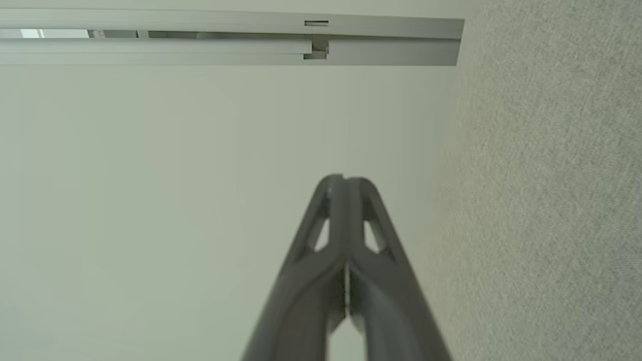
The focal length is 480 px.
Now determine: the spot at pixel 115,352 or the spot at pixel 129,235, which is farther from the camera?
the spot at pixel 115,352
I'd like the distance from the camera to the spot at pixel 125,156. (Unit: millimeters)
700 mm
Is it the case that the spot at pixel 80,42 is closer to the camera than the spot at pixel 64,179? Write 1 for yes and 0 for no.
1
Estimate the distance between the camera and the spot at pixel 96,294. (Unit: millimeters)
824 mm
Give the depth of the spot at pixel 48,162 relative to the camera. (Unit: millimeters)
692 mm
